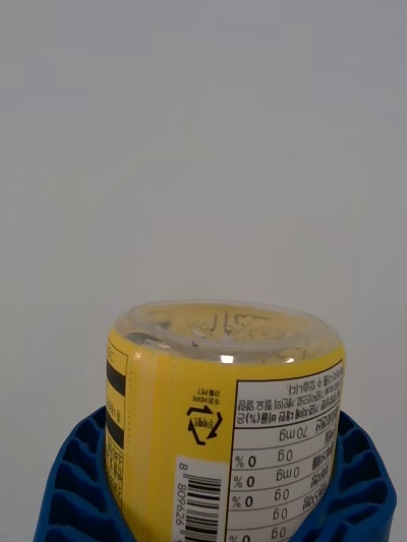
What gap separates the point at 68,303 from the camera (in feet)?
0.953

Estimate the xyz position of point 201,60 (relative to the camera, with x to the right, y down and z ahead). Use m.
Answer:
(-0.001, -0.145, 0.278)

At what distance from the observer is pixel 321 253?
11.17 inches

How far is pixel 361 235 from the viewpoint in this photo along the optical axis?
11.10 inches

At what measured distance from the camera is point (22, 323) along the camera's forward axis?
292 mm

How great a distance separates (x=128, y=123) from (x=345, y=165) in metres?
0.153

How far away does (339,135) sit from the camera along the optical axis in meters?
0.278

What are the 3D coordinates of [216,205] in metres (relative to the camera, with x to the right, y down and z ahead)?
(0.009, -0.046, 0.284)

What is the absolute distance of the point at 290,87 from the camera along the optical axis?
27.7cm

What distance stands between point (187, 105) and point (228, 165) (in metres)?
0.050

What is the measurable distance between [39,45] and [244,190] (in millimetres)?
175

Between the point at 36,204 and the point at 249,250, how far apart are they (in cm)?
15.6

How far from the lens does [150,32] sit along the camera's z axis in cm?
27.7

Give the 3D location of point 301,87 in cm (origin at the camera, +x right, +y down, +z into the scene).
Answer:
(6.7, -12.5, 27.7)

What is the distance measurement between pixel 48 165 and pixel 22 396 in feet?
0.565

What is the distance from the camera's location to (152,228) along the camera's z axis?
286mm

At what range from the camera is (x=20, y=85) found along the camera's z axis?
0.281m

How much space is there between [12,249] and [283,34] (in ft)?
0.794
